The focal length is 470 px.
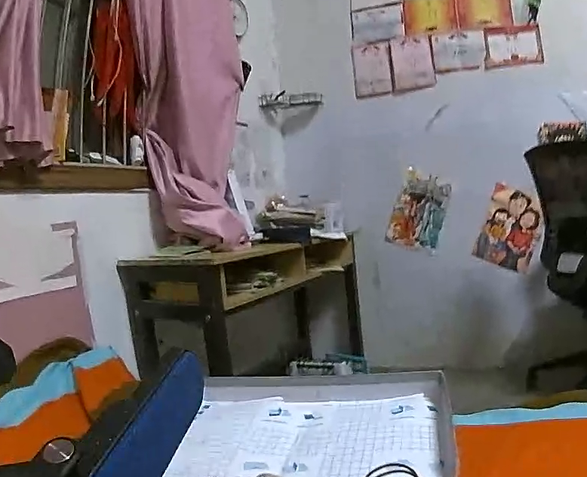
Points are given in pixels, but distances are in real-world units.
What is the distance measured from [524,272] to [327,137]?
1185mm

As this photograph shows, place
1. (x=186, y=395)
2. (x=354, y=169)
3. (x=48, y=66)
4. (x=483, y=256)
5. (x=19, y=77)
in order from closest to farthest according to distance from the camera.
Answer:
1. (x=186, y=395)
2. (x=19, y=77)
3. (x=48, y=66)
4. (x=483, y=256)
5. (x=354, y=169)

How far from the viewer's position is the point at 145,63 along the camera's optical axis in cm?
150.3

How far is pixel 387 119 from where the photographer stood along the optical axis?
218.5 cm

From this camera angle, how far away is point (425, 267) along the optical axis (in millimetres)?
2157

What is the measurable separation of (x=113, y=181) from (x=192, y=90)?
17.74 inches

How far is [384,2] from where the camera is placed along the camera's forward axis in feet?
7.02

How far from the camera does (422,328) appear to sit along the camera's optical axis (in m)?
2.19

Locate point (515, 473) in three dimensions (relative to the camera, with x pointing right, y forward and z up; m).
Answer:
(0.190, 0.349, -0.220)

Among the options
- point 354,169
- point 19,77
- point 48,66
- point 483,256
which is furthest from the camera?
point 354,169

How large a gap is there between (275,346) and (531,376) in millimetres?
1206

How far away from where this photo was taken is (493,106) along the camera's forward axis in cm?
194.6

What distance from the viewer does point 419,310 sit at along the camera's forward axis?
2.19 metres

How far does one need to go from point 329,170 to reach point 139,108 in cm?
108.8

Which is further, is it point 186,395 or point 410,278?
point 410,278

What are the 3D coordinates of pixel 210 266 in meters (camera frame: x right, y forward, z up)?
(-0.228, 1.259, -0.075)

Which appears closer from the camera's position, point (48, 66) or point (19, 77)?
point (19, 77)

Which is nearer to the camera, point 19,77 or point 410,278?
point 19,77

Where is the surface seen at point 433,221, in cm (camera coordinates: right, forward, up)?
(65.9, 212.3, 7.9)

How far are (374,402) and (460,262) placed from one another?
5.599ft

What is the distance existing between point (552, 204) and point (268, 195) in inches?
52.16

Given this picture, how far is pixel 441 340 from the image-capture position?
2143 millimetres

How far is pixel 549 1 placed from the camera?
1.76 meters
